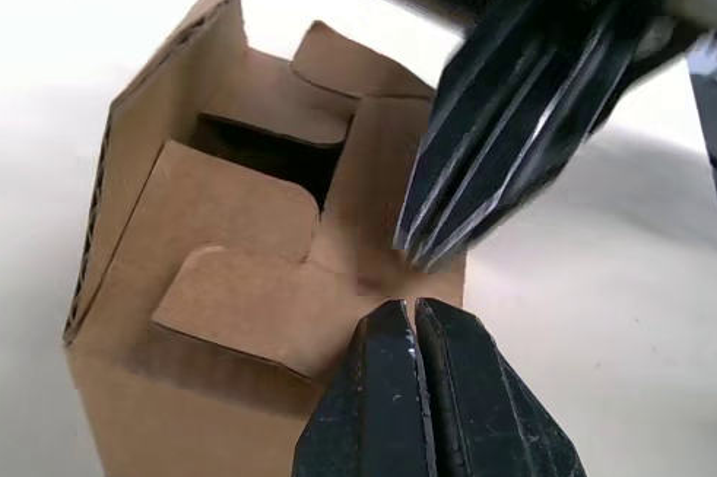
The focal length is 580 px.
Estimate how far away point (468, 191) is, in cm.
10.1
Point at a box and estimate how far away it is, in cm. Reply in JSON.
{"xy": [251, 178], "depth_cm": 10.9}
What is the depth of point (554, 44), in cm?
11.0
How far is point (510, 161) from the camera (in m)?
0.10
